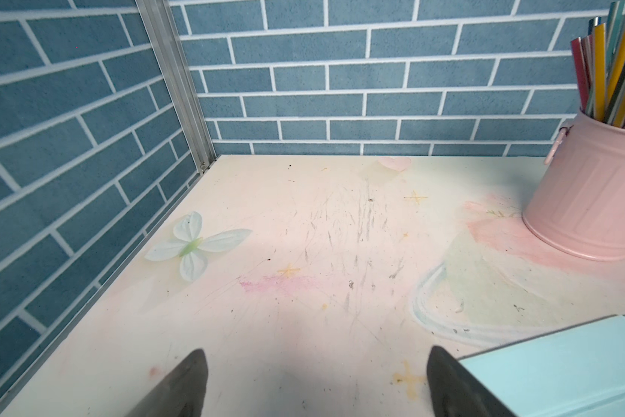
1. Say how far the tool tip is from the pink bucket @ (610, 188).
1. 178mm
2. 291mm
2
